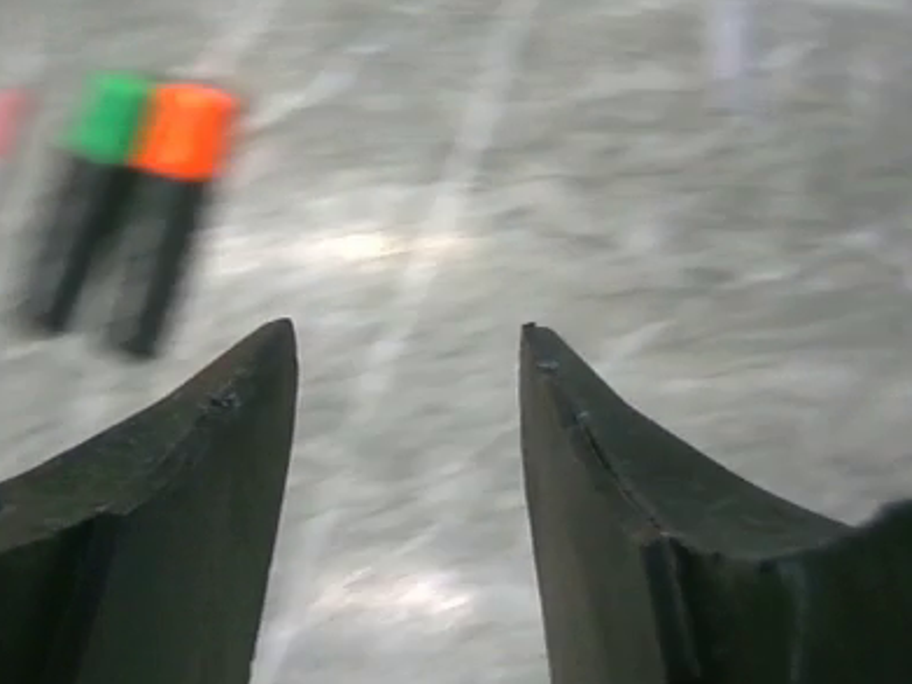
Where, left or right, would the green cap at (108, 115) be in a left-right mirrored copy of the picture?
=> Right
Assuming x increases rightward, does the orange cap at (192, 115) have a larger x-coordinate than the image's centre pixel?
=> No
